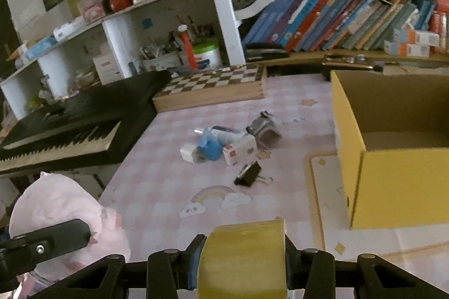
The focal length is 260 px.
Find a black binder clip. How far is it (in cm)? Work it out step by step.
Position in the image: (249, 175)
Endpoints: (240, 185), (258, 162)
Apparent span = √((258 − 240)² + (185 − 162)²) = 29 px
Real span ≈ 4.4 cm
Depth = focal length × real span ÷ apparent span = 260 × 4.4 ÷ 29 = 39.4 cm
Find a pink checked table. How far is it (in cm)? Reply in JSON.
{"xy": [157, 187], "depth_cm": 42.3}
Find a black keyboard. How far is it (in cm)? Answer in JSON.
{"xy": [66, 135], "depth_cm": 68.2}
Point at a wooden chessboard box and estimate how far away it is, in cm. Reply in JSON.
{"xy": [213, 88], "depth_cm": 59.4}
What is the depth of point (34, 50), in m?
0.75
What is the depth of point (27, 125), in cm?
84.7
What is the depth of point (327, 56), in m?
0.60
